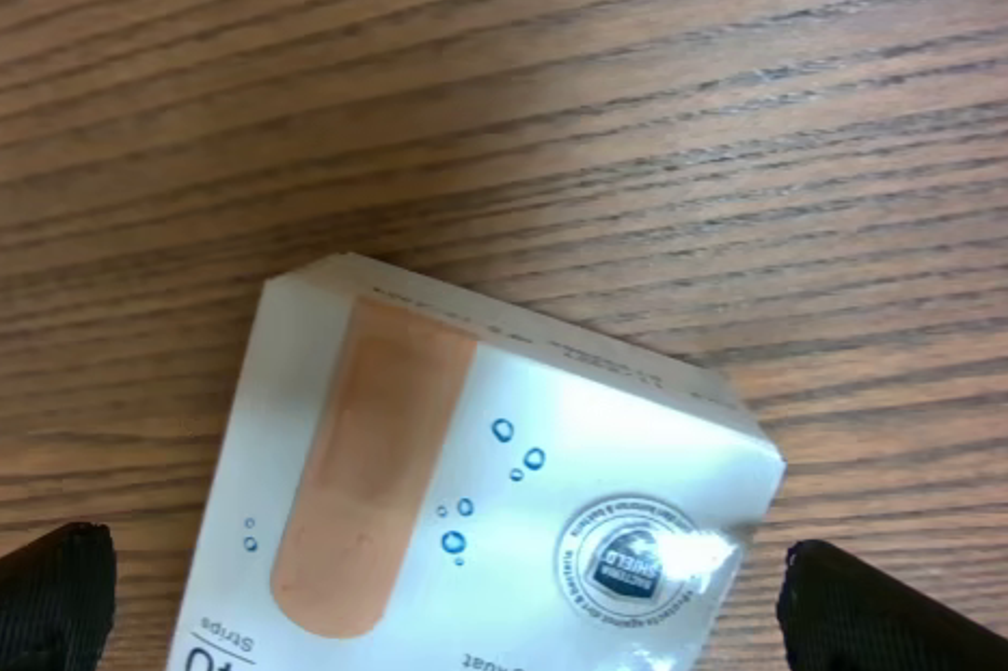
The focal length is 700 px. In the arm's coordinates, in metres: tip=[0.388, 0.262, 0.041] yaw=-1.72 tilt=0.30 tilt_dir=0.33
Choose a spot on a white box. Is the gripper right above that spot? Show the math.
White box: at (493, 555)
Spot straight below the gripper: (450, 521)
Error right in the image ≈ 0.006 m
Error up in the image ≈ -0.005 m
Image right, in the arm's axes = (cos(yaw), sin(yaw)) = (cos(-1.72), sin(-1.72)) = (-0.149, -0.989)
Image up, in the arm's axes = (-sin(yaw), cos(yaw)) = (0.989, -0.149)
Move = error right * image right + error up * image up = 0.006 * (-0.149, -0.989) + (-0.005) * (0.989, -0.149) = (-0.006, -0.005) m
Goal = tip + move = (0.388, 0.262) + (-0.006, -0.005) = (0.382, 0.257) m
Distance to move = sqrt((-0.006)^2 + (-0.005)^2) = 0.008 m
Lined up (within 0.02 m)? 0.008 < 0.02, so yes
